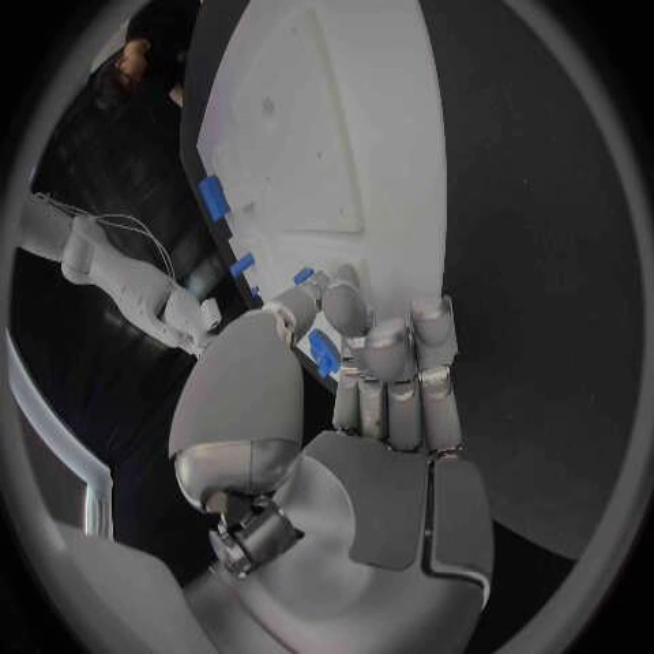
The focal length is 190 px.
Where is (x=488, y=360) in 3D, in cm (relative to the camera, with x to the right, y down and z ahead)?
(10.3, 1.8, 9.2)

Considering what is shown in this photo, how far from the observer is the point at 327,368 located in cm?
25.8

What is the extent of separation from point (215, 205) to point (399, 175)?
294mm

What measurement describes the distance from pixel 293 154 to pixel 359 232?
65mm

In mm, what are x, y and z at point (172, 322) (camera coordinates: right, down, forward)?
(-320, -6, 292)

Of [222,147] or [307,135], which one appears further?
[222,147]

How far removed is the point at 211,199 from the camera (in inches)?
9.29

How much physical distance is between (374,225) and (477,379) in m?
0.114

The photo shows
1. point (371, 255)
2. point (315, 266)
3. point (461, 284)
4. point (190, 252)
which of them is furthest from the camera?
point (190, 252)

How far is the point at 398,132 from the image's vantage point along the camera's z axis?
0.065 meters

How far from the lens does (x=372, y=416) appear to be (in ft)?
0.310

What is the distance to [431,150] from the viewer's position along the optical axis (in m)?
0.061

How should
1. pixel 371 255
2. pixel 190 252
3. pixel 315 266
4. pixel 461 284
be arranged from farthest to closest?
pixel 190 252 → pixel 315 266 → pixel 371 255 → pixel 461 284

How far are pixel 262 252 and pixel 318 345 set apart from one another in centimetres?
13.2

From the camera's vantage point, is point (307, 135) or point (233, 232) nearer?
point (307, 135)

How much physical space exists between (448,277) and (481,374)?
0.063m

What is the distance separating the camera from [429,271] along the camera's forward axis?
9.5 cm

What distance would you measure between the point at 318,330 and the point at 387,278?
14.6 cm

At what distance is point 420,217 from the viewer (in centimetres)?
8.3

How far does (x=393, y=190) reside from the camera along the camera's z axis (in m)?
0.085

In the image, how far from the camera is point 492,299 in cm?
7.5

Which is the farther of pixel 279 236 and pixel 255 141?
pixel 279 236

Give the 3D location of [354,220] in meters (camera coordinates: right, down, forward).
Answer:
(0.015, -0.052, 0.104)
